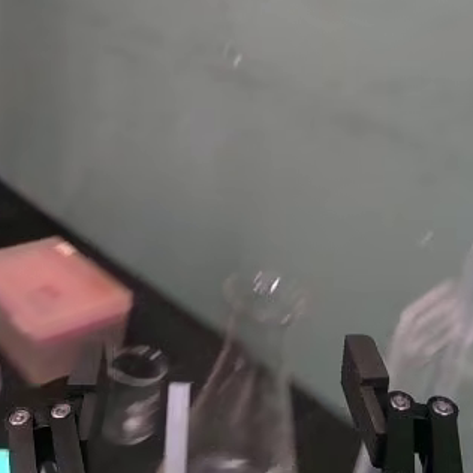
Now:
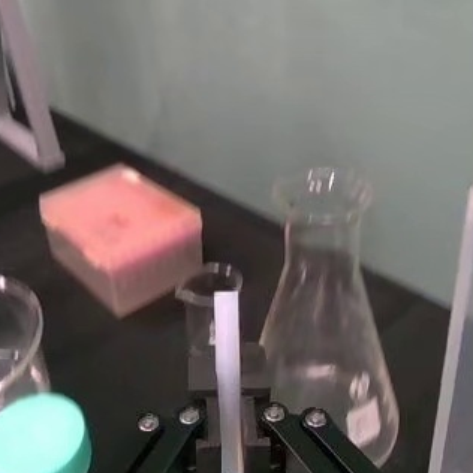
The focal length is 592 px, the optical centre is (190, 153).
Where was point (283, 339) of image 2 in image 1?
[206, 425]
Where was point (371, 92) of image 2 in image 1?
[288, 206]
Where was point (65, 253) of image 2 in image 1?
out of view
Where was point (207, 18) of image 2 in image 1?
[145, 110]
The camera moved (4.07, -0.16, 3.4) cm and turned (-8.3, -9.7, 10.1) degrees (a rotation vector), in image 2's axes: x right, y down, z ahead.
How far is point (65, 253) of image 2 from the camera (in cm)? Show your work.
Match in image 1: out of view, so can't triangulate
Depth by eye ≈ 47.4 cm
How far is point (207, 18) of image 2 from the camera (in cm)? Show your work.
Match in image 1: (145, 110)
Lens distortion: small
Without the rotation = (145, 110) rotated by (8.3, 9.7, -10.1) degrees = (231, 22)
Shift in x = 231 - 207 = 24 px
Pixels from centre = 231 - 190 = 41 px
Depth = (focal length · move right - pixels from centre · move ahead) / shift = (592 · 4.07 - 41 · 3.4) / 24 = (2409.44 - 139.4) / 24 = 2270.04 / 24 = 94.6 cm
